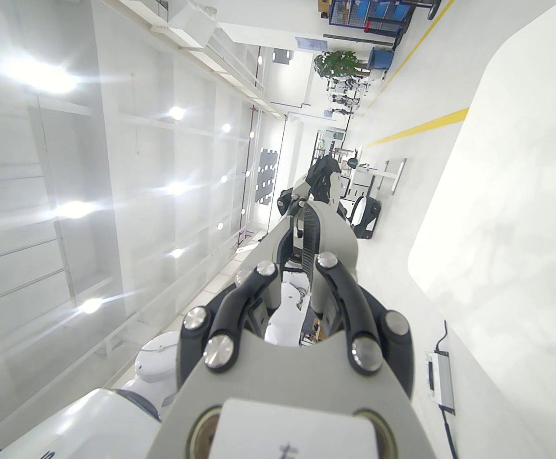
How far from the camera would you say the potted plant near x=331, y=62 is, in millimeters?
roughly 4760 millimeters
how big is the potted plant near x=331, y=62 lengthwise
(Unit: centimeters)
roughly 107.9 centimeters
